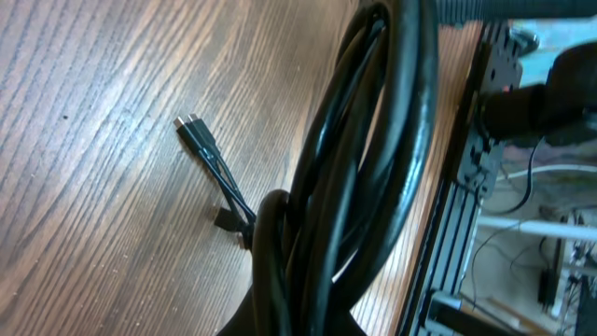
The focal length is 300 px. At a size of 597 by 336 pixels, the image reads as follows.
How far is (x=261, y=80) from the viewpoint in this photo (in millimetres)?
293

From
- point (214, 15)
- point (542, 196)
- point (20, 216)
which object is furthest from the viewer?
point (542, 196)

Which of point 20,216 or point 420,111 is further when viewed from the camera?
point 20,216

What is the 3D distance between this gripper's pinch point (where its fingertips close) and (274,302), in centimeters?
3.3

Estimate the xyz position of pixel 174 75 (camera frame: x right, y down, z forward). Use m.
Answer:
(-0.107, -0.080, 0.260)

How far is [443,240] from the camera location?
36.3cm

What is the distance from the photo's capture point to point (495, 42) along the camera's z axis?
0.41 meters

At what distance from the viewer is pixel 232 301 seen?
0.28m

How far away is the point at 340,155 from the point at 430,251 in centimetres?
33.5

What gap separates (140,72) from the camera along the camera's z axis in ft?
0.82

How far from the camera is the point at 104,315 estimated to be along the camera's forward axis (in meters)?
0.23

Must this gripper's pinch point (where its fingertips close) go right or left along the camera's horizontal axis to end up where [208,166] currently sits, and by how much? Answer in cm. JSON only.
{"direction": "left", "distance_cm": 7.9}

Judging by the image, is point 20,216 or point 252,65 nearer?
point 20,216

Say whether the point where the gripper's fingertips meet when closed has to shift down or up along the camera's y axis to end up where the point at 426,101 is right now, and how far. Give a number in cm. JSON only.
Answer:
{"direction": "up", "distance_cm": 4.9}

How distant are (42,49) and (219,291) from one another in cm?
23.7

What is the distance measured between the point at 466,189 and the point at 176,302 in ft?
1.14

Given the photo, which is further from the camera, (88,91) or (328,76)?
(328,76)

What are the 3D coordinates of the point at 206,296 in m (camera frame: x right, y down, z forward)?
(-0.082, 0.113, 0.267)

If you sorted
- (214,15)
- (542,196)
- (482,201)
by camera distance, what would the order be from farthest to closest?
(542,196) → (482,201) → (214,15)

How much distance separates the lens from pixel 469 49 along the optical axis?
41.9 centimetres

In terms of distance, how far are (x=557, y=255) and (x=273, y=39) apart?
7.592 ft

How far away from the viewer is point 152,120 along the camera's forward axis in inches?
9.93

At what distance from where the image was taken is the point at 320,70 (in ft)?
1.05

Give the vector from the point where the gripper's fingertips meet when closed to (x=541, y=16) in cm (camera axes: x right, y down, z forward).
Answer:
(10.0, -9.6, 2.8)

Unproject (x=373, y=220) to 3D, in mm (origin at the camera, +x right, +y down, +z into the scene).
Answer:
(18, 13, 73)

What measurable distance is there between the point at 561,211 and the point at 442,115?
2015 millimetres

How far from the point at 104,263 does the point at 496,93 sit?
1.462 feet
